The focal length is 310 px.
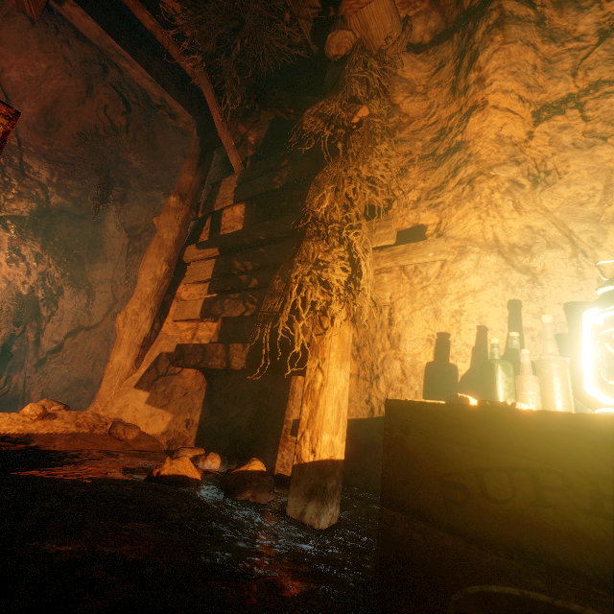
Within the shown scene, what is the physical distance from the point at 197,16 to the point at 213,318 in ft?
10.4

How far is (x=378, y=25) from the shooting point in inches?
102

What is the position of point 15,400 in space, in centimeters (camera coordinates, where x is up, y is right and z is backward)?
(-223, -695, -733)

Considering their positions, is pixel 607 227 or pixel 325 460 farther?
pixel 607 227

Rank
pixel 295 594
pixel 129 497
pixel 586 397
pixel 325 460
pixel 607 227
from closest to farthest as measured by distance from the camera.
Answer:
1. pixel 295 594
2. pixel 586 397
3. pixel 129 497
4. pixel 325 460
5. pixel 607 227

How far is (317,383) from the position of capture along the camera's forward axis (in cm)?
189

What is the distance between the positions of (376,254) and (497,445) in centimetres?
178

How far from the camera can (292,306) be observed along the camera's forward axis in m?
2.62

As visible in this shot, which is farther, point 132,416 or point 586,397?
point 132,416

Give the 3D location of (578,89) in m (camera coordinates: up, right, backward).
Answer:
(1.50, 1.87, -2.12)

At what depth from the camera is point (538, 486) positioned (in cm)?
63

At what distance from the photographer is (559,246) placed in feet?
6.62

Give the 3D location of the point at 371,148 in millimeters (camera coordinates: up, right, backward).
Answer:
(1232, 503, -2383)

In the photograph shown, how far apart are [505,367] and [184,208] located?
3980 millimetres

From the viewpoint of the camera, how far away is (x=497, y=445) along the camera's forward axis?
0.71 meters

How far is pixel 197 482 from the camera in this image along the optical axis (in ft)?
6.03

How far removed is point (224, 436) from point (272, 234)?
79.2 inches

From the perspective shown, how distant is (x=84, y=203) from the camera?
19.8 feet

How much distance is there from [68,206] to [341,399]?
691cm

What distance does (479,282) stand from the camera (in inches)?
84.4

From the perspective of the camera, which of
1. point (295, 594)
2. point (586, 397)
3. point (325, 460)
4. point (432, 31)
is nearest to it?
point (295, 594)

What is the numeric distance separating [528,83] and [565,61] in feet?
0.99

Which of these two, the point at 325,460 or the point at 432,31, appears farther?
the point at 432,31
